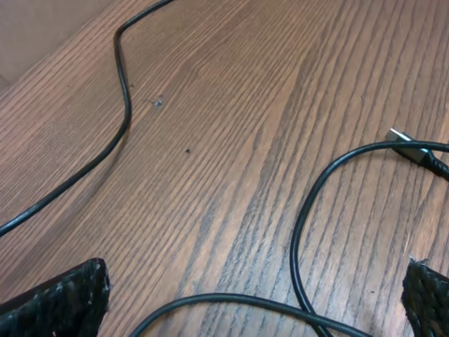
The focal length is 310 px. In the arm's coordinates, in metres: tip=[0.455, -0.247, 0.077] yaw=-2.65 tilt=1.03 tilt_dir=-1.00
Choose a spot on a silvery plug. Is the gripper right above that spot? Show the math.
Silvery plug: pixel (398, 139)
Spot straight below the gripper: (276, 311)
Offset right in the picture: about 0.084 m
Offset up in the picture: about 0.102 m
Picture right, in the arm's axes = (cos(yaw), sin(yaw)) = (cos(-2.65), sin(-2.65)) = (-0.882, -0.472)
Picture up, in the arm's axes = (-sin(yaw), cos(yaw)) = (0.472, -0.882)
Move = offset right * picture right + offset up * picture up = 0.084 * (-0.882, -0.472) + 0.102 * (0.472, -0.882) = (-0.026, -0.130) m
Goal = tip + move = (0.455, -0.247) + (-0.026, -0.130) = (0.429, -0.377) m
Length of the move = sqrt((-0.026)^2 + (-0.130)^2) = 0.133 m
Lined up (within 0.02 m)? 0.133 >= 0.02, so no
